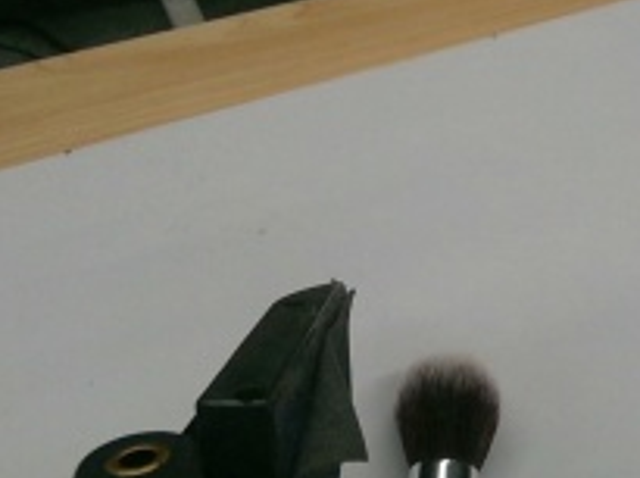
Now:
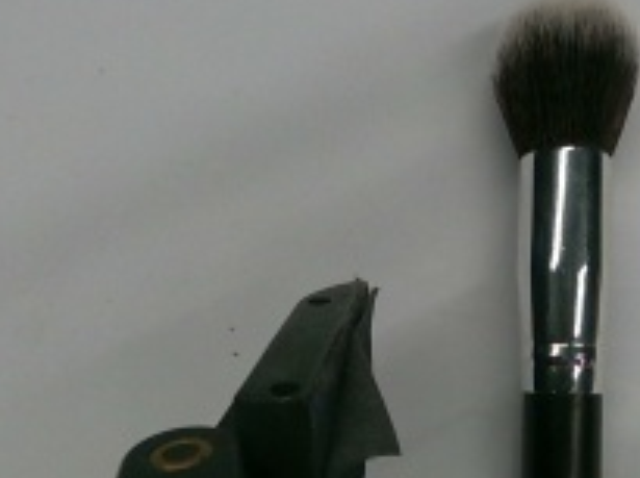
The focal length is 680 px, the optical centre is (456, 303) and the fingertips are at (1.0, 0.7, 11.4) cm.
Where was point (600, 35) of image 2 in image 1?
[469, 383]
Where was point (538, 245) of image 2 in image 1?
out of view
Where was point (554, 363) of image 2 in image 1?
out of view
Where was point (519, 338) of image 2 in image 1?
out of view
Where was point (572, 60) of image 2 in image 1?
[448, 398]
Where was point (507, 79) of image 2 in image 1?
[403, 411]
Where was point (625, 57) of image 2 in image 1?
[487, 400]
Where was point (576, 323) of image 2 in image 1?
out of view
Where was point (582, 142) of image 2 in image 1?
[455, 457]
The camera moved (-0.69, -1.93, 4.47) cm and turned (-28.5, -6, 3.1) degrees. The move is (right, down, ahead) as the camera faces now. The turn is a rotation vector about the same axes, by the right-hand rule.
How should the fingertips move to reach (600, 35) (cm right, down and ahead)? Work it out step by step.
In image 1: (469, 383)
Lens distortion: small
With the camera's turn undone = (469, 383) rotated by (28.5, 6, -3.1) degrees = (540, 27)
Parallax in x = 540 − 600 = -60 px
Pixels from centre = 540 − 456 = 84 px
Depth = (focal length × move right − pixels from centre × move ahead) ÷ parallax = (680 × (-0.69) − 84 × 4.47) ÷ (-60) = (-469.2 − 375.48) ÷ (-60) = -844.68 ÷ (-60) = 14.1 cm
Right of the camera = (x − centre x) × depth ÷ focal length = (600 − 456) × 14.1 ÷ 680 = 3.0 cm
Down from the camera = (y − centre y) × depth ÷ focal length = (35 − 303) × 14.1 ÷ 680 = -5.6 cm
From the fingertips = (right, down, depth) − fingertips = (3.0, -5.6, 14.1) − (1.0, 0.7, 11.4) = (2.0, -6.3, 2.7) cm
Between the fingers? no
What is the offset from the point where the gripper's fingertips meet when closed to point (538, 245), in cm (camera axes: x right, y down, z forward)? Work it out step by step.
In image 1: out of view, so can't triangulate
Depth by eye ≈ 14.2 cm
Right of the camera = (x − centre x) × depth ÷ focal length = (538 − 456) × 14.2 ÷ 680 = 1.7 cm
Down from the camera = (y − centre y) × depth ÷ focal length = (245 − 303) × 14.2 ÷ 680 = -1.2 cm
From the fingertips = (right, down, depth) − fingertips = (1.7, -1.2, 14.2) − (1.0, 0.7, 11.4) = (0.7, -1.9, 2.8) cm
Between the fingers? no
